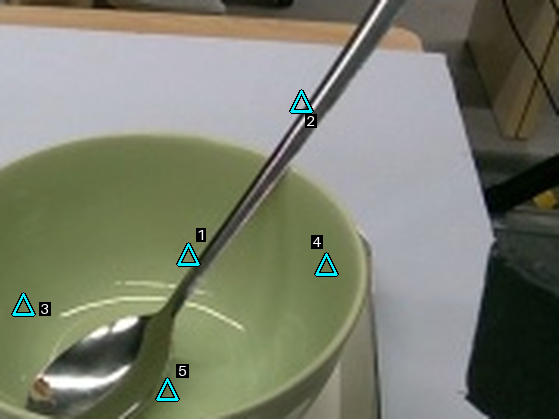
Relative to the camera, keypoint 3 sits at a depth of 8.2 inches.
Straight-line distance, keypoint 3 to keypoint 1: 2.3 inches.
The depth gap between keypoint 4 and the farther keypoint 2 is 7.7 inches.
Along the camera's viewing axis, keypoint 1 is 9.2 inches out.
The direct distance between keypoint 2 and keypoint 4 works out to 8.2 inches.
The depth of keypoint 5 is 8.2 inches.
